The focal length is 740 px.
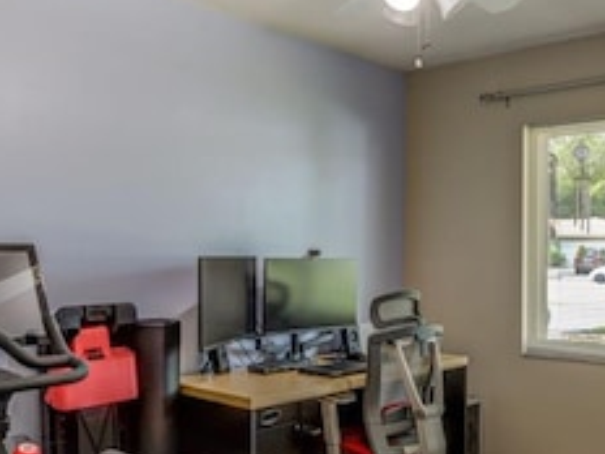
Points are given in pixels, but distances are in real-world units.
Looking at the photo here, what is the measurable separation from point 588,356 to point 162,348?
2.36m

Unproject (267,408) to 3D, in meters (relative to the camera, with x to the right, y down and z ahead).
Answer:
(-0.15, 0.77, 3.09)

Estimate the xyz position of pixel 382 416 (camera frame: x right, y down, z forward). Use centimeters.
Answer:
(36, 86, 329)

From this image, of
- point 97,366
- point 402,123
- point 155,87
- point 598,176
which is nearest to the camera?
point 97,366

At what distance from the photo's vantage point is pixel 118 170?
3301mm

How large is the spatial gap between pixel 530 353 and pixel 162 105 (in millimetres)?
2462

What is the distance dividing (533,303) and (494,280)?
0.27 m

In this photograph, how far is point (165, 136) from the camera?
11.4ft

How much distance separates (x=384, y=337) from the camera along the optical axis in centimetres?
324

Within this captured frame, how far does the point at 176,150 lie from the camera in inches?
139

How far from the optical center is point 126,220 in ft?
10.9

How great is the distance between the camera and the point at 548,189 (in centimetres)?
434

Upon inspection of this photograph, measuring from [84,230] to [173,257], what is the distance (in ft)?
1.56

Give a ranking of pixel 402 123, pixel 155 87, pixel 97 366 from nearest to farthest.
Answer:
1. pixel 97 366
2. pixel 155 87
3. pixel 402 123

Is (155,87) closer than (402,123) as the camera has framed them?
Yes

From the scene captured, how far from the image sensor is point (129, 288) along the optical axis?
3325 mm

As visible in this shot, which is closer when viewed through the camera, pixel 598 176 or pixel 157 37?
pixel 157 37

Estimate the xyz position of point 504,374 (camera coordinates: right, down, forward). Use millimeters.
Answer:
(1202, 883, 4332)

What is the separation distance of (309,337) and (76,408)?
1690 millimetres

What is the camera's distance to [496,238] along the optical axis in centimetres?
442

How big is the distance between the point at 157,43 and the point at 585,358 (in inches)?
109

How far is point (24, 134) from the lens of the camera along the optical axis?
2994 millimetres

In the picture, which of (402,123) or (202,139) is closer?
(202,139)
